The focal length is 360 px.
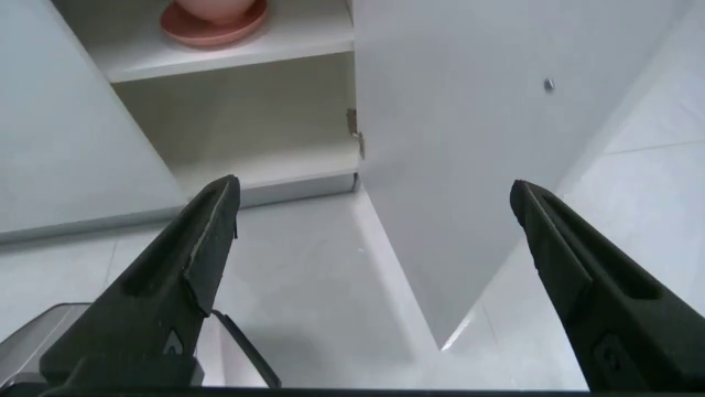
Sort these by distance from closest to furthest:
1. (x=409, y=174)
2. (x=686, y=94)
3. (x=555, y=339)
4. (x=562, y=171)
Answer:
1. (x=562, y=171)
2. (x=409, y=174)
3. (x=555, y=339)
4. (x=686, y=94)

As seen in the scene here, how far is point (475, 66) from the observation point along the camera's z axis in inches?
11.77

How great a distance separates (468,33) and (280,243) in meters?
0.633

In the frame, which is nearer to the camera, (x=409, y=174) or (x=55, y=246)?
(x=409, y=174)

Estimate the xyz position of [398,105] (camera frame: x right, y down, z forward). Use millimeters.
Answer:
(60, -125, 481)

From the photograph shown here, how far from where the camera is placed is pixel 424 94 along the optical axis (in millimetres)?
398

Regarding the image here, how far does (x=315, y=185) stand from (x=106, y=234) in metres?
0.507

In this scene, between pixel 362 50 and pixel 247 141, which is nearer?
pixel 362 50

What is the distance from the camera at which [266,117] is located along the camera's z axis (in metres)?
0.846

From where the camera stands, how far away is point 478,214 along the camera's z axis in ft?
1.192

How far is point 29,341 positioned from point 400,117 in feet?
1.864

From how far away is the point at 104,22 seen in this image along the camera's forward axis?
59.6cm

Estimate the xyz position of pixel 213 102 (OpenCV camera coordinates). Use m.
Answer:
(-0.341, -0.238, 0.878)

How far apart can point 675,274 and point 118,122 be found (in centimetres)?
112.2

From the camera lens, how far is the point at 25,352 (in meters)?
0.456

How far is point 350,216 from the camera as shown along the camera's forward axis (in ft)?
2.818

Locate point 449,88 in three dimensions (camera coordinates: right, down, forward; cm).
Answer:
(9.3, -10.6, 34.7)

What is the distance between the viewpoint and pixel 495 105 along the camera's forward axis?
0.289 metres

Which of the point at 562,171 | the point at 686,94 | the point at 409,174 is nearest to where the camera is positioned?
the point at 562,171

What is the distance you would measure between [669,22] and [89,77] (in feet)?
2.070

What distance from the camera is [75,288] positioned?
0.777m

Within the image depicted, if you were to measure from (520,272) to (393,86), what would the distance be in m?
0.518

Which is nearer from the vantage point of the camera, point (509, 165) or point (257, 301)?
point (509, 165)
